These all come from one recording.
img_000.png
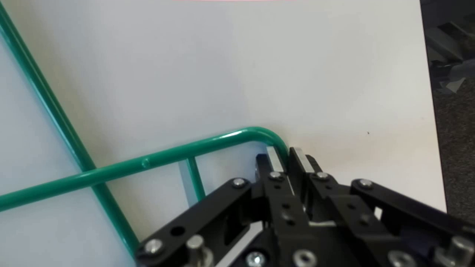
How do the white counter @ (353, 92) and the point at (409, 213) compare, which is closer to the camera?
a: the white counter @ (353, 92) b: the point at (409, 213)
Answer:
b
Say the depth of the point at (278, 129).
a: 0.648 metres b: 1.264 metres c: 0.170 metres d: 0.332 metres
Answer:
c
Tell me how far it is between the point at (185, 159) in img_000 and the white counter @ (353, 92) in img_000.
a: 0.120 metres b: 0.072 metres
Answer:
a
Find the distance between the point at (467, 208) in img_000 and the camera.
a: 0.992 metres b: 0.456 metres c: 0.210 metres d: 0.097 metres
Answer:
a
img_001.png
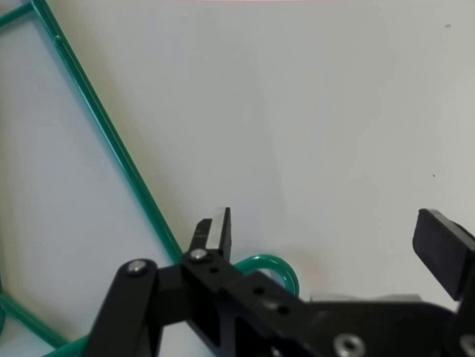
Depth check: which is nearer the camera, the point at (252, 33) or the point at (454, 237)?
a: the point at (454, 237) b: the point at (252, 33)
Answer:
a
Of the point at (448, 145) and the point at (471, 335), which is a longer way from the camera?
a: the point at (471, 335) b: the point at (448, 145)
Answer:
b
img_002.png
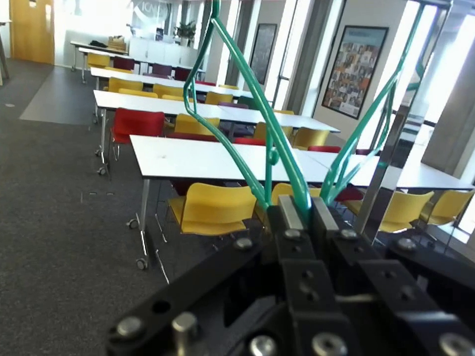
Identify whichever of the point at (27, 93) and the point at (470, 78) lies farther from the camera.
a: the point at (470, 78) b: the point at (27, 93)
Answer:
b
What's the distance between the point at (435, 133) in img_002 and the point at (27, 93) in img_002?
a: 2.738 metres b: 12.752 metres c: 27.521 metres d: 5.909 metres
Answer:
d
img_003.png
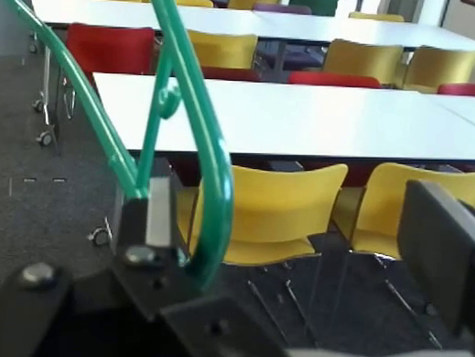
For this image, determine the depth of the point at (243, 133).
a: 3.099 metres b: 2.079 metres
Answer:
b
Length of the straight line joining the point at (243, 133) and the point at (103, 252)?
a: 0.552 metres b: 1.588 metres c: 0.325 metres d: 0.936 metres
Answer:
d
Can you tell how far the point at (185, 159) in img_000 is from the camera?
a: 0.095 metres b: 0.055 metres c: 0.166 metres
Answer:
c
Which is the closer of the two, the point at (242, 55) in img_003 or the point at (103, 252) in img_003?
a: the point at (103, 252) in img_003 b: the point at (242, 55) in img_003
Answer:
a
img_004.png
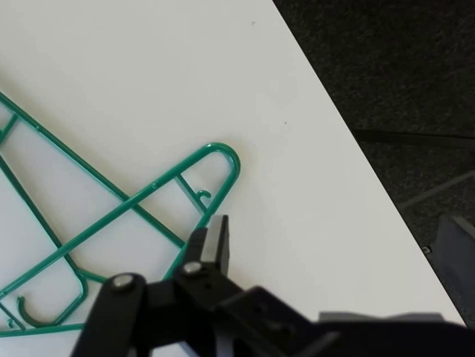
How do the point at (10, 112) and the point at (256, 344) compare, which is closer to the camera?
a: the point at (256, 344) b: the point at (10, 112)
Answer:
a
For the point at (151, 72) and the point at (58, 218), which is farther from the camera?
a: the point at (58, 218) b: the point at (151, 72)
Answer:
a
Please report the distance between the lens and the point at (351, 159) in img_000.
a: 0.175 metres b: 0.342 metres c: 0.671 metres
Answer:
a
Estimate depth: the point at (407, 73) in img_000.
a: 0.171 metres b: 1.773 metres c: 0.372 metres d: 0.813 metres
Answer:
a
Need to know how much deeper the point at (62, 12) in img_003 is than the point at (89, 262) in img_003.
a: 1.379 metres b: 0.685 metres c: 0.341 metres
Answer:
b
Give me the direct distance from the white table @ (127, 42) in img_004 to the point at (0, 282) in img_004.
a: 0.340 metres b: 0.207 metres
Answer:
a
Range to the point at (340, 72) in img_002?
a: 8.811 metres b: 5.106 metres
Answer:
b
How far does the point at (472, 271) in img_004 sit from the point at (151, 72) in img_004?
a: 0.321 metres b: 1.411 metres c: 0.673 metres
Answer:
a
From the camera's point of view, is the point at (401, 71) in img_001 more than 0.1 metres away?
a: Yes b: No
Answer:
a
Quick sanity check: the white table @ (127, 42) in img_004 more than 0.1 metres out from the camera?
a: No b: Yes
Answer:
b
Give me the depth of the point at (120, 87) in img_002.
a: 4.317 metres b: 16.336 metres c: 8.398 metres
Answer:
a
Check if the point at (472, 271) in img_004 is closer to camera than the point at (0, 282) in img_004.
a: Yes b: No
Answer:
a
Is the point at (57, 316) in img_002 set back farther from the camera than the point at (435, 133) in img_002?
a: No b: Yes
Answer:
a
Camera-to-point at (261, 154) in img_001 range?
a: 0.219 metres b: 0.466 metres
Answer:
a
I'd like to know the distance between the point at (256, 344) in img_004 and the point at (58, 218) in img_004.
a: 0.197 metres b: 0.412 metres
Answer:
b
